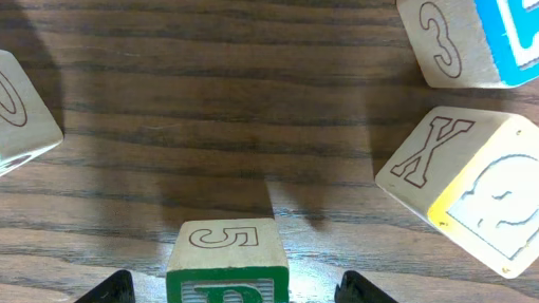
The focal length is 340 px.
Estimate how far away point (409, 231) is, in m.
0.112
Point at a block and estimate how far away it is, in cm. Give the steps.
Pixel: (226, 268)
Edge pixels: (167, 289), (288, 288)
Span in the image = √((288 − 167)² + (289 − 288)²) = 121 px
True span ≈ 2.9 cm
Distance = focal length × true span / span in the image = 340 × 2.9 / 121 = 8.1 cm
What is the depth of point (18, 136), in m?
0.084
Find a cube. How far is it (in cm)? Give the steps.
Pixel: (476, 170)
Edge pixels: (446, 236), (530, 122)
Span in the image = √((530 − 446)² + (236 − 122)²) = 142 px
True span ≈ 3.1 cm
Distance = focal length × true span / span in the image = 340 × 3.1 / 142 = 7.4 cm
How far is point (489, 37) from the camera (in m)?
0.070
